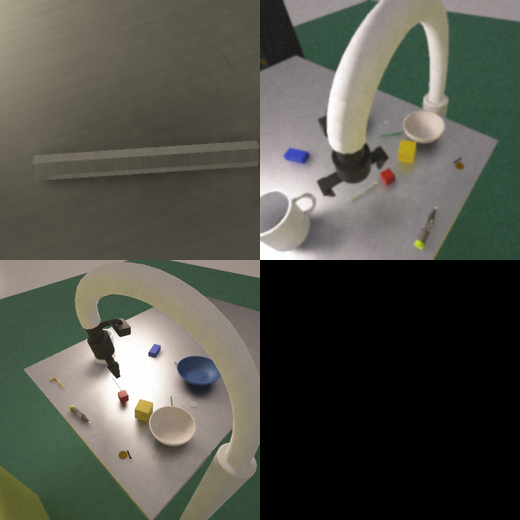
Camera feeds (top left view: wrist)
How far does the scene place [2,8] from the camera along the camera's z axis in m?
0.20

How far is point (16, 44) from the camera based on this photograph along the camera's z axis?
20.4cm

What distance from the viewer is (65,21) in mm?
202

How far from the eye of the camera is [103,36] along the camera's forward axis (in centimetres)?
20.3

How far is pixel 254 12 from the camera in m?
0.20
